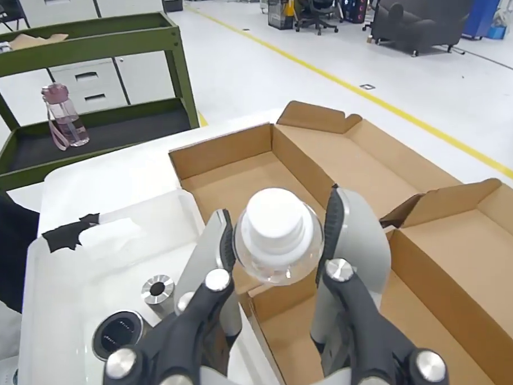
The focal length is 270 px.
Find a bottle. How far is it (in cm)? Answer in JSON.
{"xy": [70, 129], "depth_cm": 92.4}
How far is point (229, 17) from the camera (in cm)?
424.6
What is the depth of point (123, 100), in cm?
174.4
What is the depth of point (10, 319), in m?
0.885
